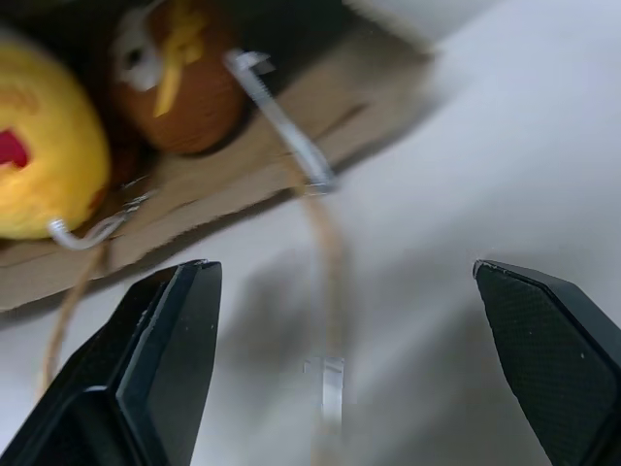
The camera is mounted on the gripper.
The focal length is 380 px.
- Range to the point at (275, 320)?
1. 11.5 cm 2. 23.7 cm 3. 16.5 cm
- 1
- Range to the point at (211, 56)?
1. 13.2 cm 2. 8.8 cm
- 1
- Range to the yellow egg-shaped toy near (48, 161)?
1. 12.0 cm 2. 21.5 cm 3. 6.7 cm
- 1
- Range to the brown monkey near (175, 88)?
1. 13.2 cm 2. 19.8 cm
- 1
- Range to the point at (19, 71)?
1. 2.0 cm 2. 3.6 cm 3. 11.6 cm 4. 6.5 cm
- 3
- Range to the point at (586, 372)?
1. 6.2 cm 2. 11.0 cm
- 1
